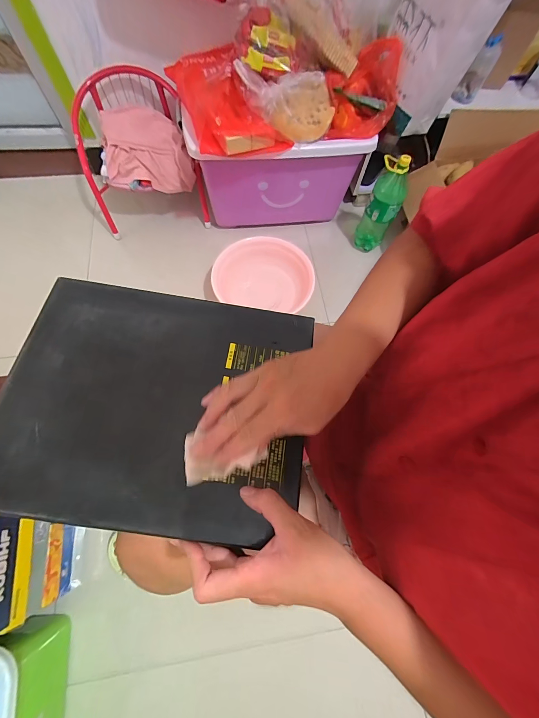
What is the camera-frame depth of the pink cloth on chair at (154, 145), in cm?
93.0
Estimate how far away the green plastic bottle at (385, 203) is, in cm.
94.6
